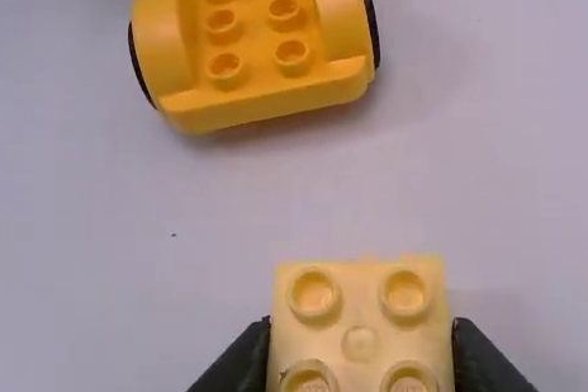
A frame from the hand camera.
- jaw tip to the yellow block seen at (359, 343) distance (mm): 10
